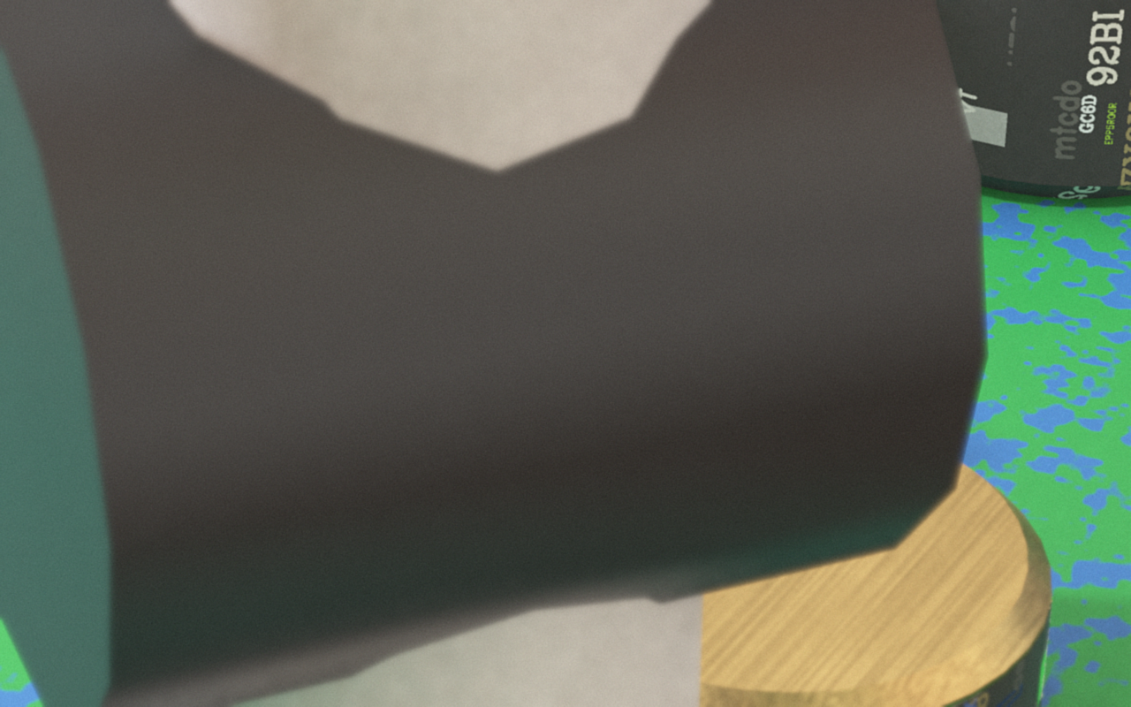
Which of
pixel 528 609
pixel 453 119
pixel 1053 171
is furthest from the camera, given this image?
pixel 1053 171

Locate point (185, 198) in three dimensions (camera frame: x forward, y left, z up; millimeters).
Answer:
(306, 34, 14)

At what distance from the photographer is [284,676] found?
13.23 inches

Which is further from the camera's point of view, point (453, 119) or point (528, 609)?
point (528, 609)

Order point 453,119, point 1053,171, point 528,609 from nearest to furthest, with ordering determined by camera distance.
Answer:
point 453,119 → point 528,609 → point 1053,171

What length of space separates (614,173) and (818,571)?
20.1 centimetres

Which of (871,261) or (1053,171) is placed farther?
(1053,171)

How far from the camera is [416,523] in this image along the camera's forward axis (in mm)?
320

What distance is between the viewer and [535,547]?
0.329m

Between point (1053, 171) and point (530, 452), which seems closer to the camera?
point (530, 452)

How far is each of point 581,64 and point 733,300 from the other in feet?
0.092

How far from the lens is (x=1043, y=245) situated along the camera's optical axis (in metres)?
0.671

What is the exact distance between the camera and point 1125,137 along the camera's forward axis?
26.57 inches

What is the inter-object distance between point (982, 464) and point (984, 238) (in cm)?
8.4

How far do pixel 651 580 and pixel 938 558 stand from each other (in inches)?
6.91

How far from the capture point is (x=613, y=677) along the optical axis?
0.354m

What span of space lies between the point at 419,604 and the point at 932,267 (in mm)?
60

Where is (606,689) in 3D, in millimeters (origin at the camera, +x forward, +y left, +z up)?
(355, -4, -35)

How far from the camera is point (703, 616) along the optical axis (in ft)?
1.642

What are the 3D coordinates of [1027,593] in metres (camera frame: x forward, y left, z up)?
(0.508, -0.069, -0.036)

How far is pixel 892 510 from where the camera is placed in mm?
349

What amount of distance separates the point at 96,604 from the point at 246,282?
1.39 inches

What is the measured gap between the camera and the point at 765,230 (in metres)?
0.323
